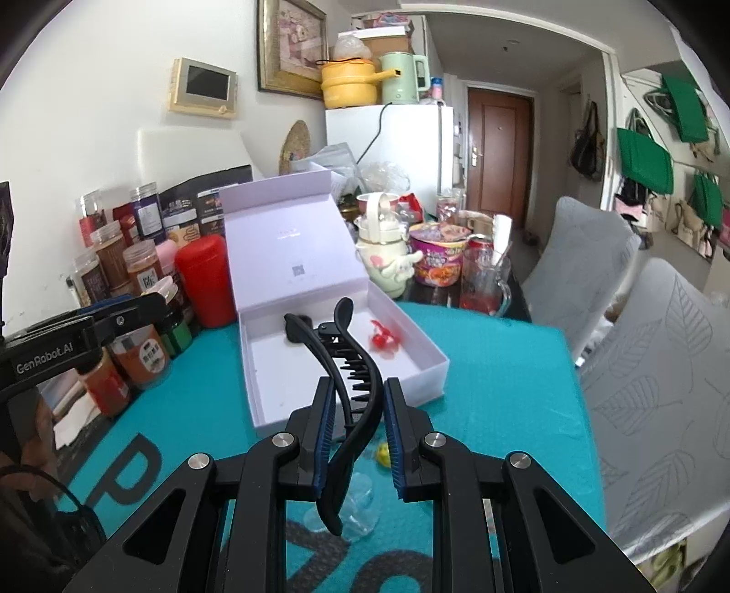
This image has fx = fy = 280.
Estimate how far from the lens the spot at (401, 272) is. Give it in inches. Roughly 18.8 in from the viewpoint.
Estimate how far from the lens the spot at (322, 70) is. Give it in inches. Roughly 32.2 in from the viewpoint.
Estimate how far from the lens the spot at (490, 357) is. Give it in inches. Roughly 14.4 in from the viewpoint.
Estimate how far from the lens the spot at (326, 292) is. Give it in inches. Roughly 17.6 in from the viewpoint.
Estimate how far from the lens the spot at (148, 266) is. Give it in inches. Roughly 13.2 in from the viewpoint.
